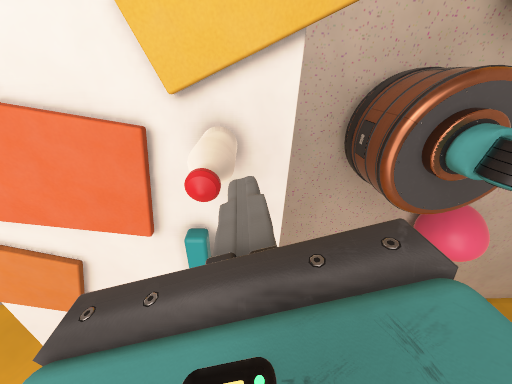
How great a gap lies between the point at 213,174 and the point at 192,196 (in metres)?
0.035

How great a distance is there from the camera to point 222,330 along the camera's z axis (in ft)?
0.158

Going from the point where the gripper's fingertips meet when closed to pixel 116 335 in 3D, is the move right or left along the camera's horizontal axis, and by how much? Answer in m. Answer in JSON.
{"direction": "left", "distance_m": 0.029}

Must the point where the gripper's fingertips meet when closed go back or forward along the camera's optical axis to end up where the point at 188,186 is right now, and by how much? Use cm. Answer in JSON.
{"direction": "forward", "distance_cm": 7.8}

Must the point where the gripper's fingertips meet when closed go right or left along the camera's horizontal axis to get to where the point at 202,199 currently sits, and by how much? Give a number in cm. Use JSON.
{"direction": "left", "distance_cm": 5.4}

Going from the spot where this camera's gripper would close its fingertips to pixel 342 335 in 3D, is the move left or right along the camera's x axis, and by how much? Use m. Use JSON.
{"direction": "right", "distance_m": 0.025}

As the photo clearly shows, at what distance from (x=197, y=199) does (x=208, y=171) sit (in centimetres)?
3.6

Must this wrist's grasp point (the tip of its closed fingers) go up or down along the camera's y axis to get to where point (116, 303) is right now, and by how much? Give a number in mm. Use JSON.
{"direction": "down", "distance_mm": 36}

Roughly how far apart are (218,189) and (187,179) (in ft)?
0.120

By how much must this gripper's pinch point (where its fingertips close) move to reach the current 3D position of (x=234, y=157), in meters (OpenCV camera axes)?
(-0.025, -0.051, 0.159)

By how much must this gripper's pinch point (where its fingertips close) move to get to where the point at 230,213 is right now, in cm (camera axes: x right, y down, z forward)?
(-0.6, 1.4, -4.2)

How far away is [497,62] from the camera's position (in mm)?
1024

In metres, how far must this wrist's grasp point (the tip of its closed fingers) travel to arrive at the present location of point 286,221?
1.358

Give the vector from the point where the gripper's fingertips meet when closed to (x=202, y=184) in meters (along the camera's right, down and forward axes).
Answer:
(-0.051, -0.006, 0.074)

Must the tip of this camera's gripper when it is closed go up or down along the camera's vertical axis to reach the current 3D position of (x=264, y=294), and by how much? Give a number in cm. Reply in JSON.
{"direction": "down", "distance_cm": 2.9}

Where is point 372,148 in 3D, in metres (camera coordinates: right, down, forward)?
(0.501, -0.187, 0.874)

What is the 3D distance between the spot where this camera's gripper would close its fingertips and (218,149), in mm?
145

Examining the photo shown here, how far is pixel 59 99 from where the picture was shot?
34.1 centimetres

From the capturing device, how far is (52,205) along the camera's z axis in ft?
1.366

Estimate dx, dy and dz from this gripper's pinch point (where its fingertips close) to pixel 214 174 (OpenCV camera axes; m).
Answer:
(-0.040, -0.018, 0.084)
